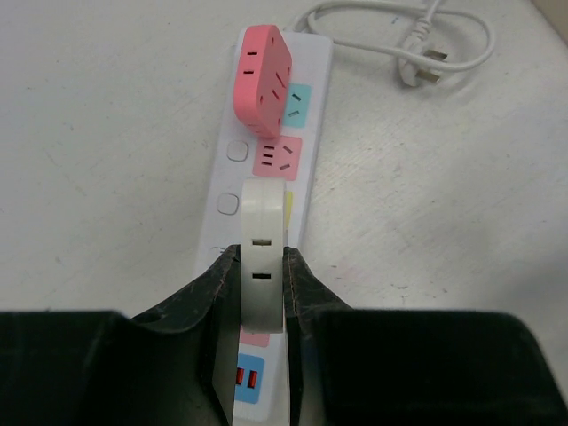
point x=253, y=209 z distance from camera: 133 mm
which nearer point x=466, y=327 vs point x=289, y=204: point x=466, y=327
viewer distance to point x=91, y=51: 323 mm
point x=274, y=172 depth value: 268 mm
